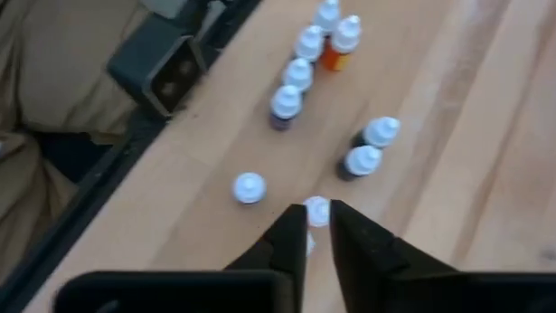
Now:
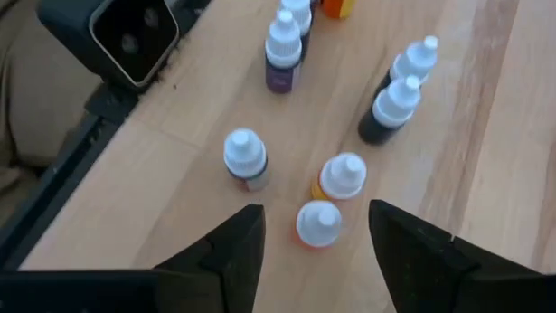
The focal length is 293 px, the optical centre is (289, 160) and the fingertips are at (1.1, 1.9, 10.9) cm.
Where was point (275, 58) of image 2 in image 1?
[277, 112]
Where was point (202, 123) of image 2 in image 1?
[216, 149]
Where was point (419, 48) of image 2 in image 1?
[385, 125]
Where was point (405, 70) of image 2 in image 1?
[373, 137]
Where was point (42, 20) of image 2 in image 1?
[111, 72]
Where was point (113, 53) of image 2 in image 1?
[160, 100]
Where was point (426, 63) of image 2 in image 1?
[389, 135]
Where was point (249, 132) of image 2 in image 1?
[253, 177]
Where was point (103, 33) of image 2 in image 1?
[155, 88]
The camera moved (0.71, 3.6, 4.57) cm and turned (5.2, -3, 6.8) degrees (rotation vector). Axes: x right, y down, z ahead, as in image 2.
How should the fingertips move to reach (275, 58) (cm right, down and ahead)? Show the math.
In image 1: (277, 112)
Lens distortion: small
Corrected for the turn = (277, 112) rotated by (-5.2, 3, -6.8) degrees = (288, 140)
Disparity in y = 140 - 58 = 82 px
Pixels from centre = 140 - 160 = -20 px
Depth = (focal length · move down - pixels from centre · move ahead) / disparity = (293 · 3.6 - (-20) · 4.57) / 82 = (1054.8 - (-91.4)) / 82 = 1146.2 / 82 = 14.0 cm
Right of the camera = (x - centre x) · depth / focal length = (275 - 289) · 14.0 / 293 = -0.7 cm
Down from the camera = (y - centre y) · depth / focal length = (58 - 160) · 14.0 / 293 = -4.9 cm
Offset = (right, down, depth) - fingertips = (-0.7, -4.9, 14.0) - (1.1, 1.9, 10.9) = (-1.8, -6.8, 3.1) cm
Is that point where the fingertips would close? no
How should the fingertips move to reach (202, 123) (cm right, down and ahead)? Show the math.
In image 1: (216, 149)
Lens distortion: small
Corrected for the turn = (216, 149) rotated by (-5.2, 3, -6.8) degrees = (233, 183)
Disparity in y = 183 - 123 = 60 px
Pixels from centre = 183 - 160 = 23 px
Depth = (focal length · move down - pixels from centre · move ahead) / disparity = (293 · 3.6 - 23 · 4.57) / 60 = (1054.8 - 105.11) / 60 = 949.69 / 60 = 15.8 cm
Right of the camera = (x - centre x) · depth / focal length = (202 - 289) · 15.8 / 293 = -4.7 cm
Down from the camera = (y - centre y) · depth / focal length = (123 - 160) · 15.8 / 293 = -2.0 cm
Offset = (right, down, depth) - fingertips = (-4.7, -2.0, 15.8) - (1.1, 1.9, 10.9) = (-5.8, -3.9, 4.9) cm
Is that point where the fingertips would close? no
